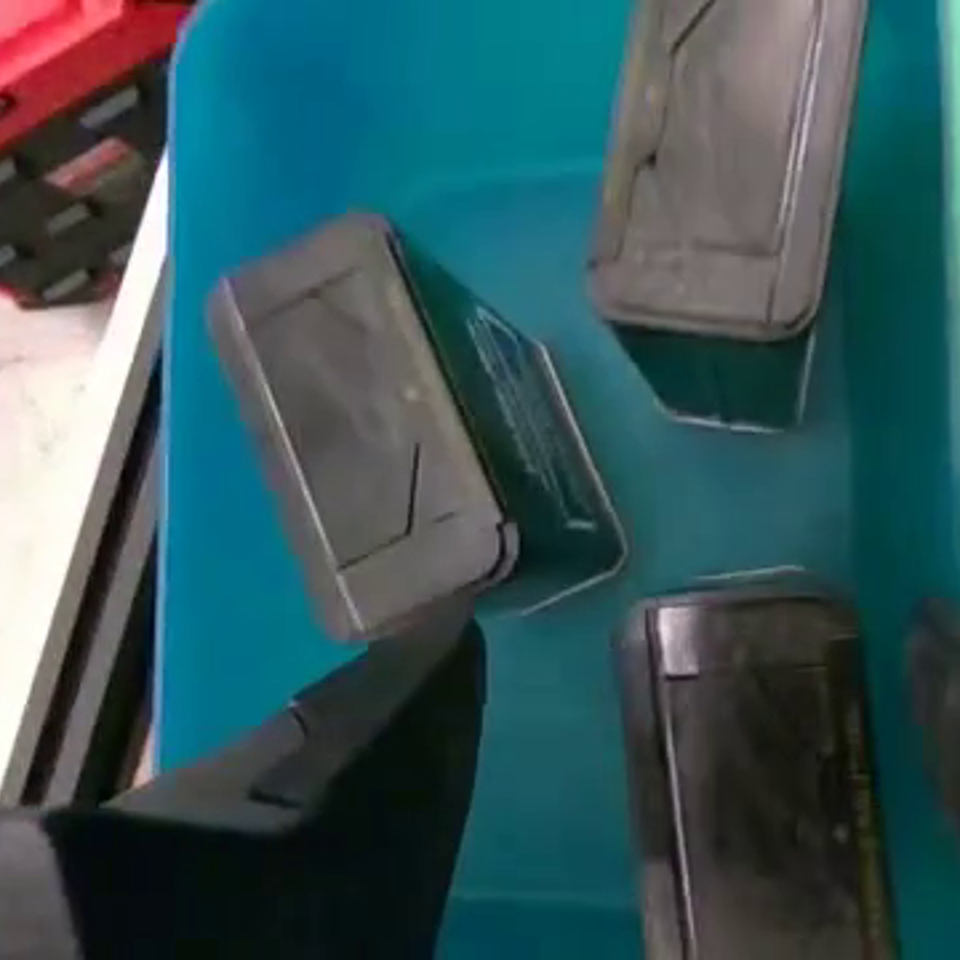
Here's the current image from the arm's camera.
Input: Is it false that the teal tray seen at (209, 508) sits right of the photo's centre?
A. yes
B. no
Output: A. yes
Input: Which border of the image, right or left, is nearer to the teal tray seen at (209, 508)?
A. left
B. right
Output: A. left
